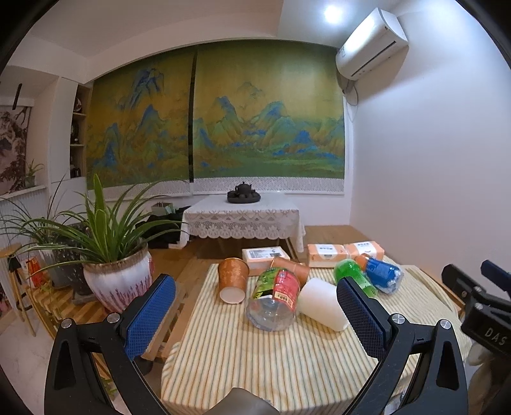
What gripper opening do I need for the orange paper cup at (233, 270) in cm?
5.9

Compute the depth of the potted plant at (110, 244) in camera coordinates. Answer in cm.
30.3

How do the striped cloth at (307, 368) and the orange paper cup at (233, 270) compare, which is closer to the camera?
striped cloth

